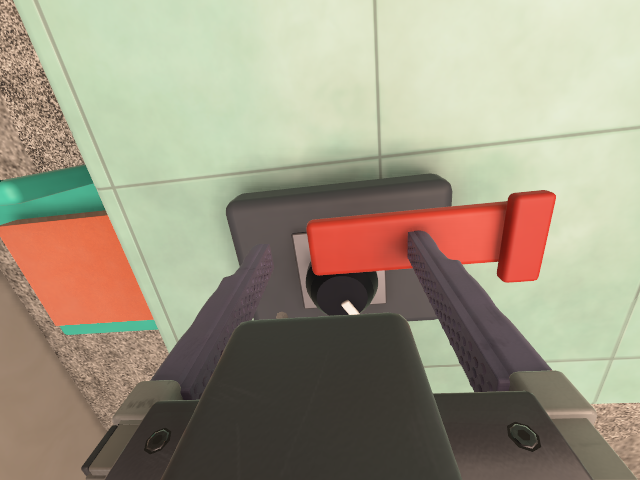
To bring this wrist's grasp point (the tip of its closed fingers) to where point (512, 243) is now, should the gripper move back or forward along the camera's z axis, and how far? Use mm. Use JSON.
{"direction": "back", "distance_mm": 18}

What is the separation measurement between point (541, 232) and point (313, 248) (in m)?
0.122

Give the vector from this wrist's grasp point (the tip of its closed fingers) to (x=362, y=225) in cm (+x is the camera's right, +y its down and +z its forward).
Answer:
(1.4, -1.4, -0.7)

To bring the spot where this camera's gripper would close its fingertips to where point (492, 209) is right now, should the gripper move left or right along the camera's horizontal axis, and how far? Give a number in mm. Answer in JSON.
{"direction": "right", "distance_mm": 84}

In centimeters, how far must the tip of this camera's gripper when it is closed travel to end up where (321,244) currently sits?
1.1

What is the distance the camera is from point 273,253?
0.285 metres

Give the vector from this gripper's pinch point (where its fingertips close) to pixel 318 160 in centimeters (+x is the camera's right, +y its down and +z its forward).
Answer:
(-1.2, -9.0, 12.6)

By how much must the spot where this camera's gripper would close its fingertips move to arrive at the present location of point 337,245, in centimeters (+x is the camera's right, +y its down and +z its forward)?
(0.0, -0.3, -0.1)

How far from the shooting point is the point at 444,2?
23.7 cm

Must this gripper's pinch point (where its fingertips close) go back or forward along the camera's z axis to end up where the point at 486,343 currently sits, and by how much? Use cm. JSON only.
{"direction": "back", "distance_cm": 8.8}

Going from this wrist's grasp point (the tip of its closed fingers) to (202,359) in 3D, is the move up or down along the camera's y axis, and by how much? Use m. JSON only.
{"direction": "down", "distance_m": 0.031}

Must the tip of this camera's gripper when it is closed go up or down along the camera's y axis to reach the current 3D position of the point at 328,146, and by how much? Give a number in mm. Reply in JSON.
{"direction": "up", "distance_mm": 102}

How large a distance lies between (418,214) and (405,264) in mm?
32

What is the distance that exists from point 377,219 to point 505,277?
80 millimetres

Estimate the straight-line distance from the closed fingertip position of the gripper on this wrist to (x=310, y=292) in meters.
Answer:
0.095

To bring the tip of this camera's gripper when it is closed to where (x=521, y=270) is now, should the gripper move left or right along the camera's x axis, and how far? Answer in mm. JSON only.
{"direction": "right", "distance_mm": 101}

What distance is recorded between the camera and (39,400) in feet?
4.626

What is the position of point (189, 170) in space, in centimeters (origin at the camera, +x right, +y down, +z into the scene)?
(-14.3, -7.6, 30.6)

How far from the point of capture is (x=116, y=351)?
147.3cm

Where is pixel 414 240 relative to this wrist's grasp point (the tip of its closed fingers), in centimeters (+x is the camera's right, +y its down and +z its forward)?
(3.9, -0.6, -2.0)
